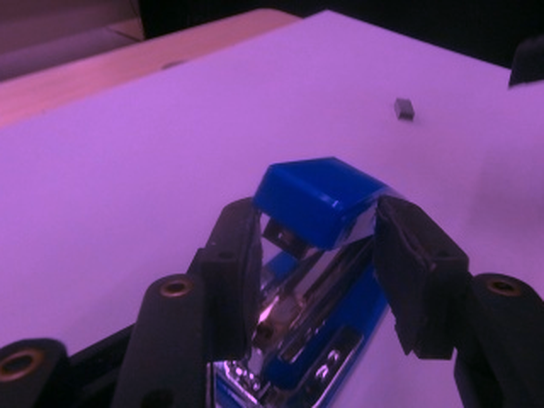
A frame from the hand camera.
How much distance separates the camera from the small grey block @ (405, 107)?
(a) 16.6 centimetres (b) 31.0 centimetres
(b)
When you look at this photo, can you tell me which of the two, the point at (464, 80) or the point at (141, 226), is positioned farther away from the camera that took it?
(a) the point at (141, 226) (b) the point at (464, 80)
(b)
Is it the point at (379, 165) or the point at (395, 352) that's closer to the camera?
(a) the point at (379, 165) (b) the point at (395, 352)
(b)
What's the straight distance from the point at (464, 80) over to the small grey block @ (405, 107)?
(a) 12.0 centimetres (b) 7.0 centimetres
(a)
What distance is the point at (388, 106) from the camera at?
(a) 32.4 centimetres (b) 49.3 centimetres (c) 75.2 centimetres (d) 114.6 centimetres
(a)
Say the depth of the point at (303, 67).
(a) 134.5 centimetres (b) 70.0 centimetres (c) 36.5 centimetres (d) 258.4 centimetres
(c)
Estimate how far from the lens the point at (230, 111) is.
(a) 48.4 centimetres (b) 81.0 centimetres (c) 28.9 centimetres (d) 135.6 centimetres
(c)
